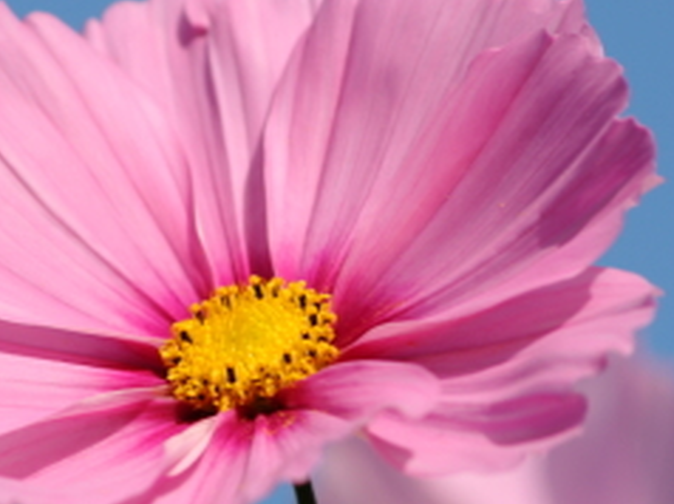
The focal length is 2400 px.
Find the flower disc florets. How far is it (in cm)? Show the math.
Position in the image: (247, 346)
Edge pixels: (171, 380), (327, 310)
Span in the image = √((327 - 171)² + (380 - 310)²) = 171 px
True span ≈ 1.5 cm
Distance from the camera = focal length · true span / span in the image = 2400 · 1.5 / 171 = 21.1 cm
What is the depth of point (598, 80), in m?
0.187
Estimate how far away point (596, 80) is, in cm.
18.7
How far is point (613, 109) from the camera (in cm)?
18.6
